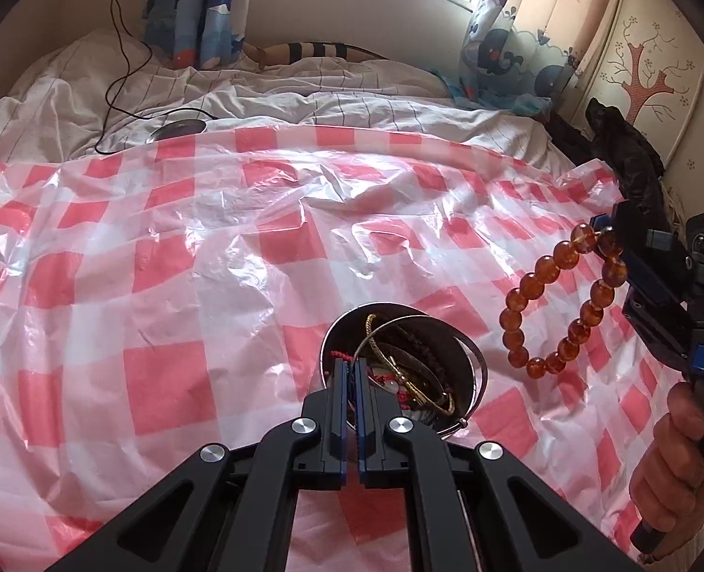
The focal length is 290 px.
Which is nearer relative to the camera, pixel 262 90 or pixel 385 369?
pixel 385 369

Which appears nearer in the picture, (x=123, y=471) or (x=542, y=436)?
(x=123, y=471)

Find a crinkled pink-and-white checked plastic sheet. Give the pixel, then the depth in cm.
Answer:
[167,289], 18.2 cm

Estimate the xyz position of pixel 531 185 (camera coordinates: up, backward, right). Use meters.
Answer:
(0.228, -0.543, 0.404)

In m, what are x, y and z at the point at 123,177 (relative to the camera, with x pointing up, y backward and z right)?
(0.141, -0.270, -0.289)

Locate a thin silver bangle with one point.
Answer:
[480, 359]

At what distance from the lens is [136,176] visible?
0.905ft

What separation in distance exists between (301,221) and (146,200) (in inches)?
7.01

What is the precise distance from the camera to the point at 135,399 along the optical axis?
0.131 m

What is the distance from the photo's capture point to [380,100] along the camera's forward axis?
21.39 inches

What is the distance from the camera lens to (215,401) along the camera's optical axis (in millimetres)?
151

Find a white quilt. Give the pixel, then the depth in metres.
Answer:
(300, 103), 0.493 metres

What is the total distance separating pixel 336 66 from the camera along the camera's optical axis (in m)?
0.624

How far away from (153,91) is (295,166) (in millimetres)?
422

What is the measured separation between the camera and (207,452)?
6.1 cm

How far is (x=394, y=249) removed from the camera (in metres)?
0.288

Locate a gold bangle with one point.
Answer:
(414, 388)

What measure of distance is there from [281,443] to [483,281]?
0.269m

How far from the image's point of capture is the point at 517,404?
0.664ft

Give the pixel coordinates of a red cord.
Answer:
[381, 379]

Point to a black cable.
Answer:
(128,73)

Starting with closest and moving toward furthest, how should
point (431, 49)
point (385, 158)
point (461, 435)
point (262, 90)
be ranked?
1. point (461, 435)
2. point (385, 158)
3. point (262, 90)
4. point (431, 49)
